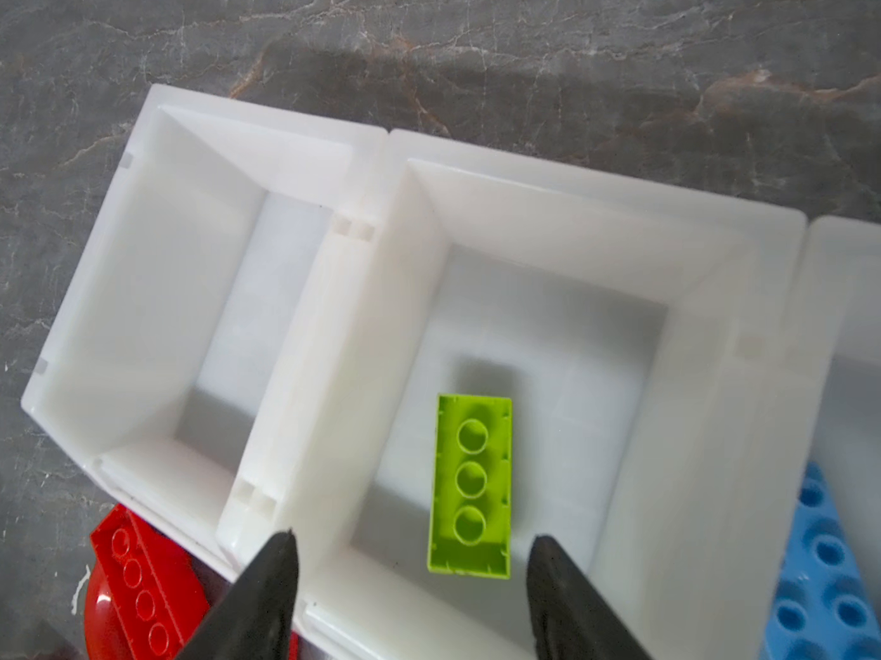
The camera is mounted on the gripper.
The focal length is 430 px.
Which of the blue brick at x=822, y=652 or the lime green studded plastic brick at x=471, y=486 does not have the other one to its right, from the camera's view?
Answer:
the blue brick
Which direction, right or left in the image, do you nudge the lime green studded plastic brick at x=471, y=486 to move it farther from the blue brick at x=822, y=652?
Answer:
left
